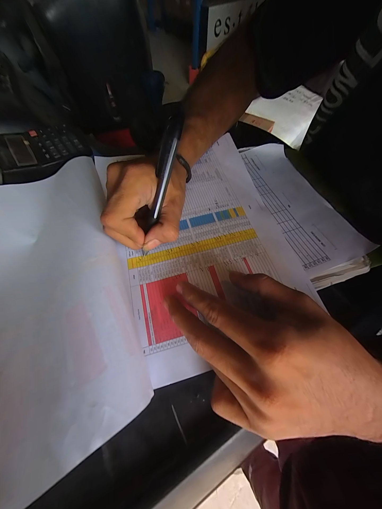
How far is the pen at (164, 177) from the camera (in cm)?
16.7
